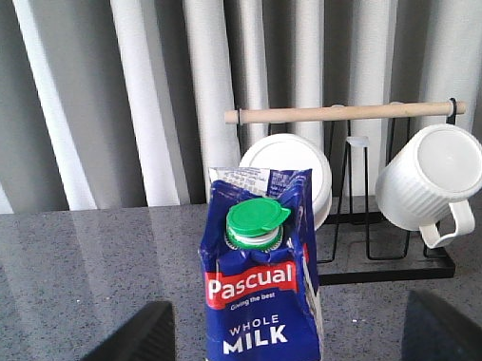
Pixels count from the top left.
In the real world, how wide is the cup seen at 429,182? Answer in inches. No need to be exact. approx. 4 inches
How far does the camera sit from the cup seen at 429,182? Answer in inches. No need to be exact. approx. 16 inches
